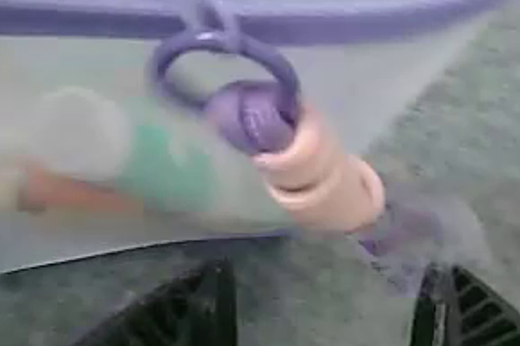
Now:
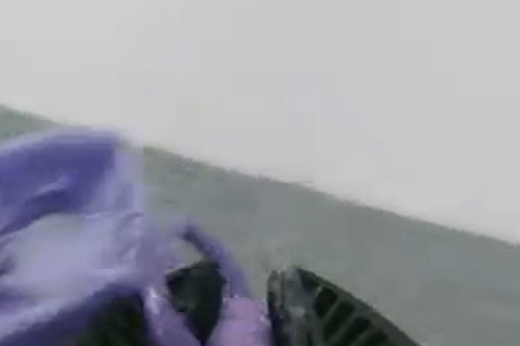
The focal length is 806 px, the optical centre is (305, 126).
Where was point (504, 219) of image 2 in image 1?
out of view
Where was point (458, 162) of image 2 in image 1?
out of view
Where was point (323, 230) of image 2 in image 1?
out of view
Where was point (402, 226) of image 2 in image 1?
out of view
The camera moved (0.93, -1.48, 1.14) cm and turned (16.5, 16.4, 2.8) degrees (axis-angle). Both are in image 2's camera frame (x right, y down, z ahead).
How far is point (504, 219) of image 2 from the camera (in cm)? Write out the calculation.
Same point in image 1: out of view, so can't triangulate
Depth by eye ≈ 57.4 cm
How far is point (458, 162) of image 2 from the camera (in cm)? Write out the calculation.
Same point in image 1: out of view, so can't triangulate
Depth by eye ≈ 54.8 cm
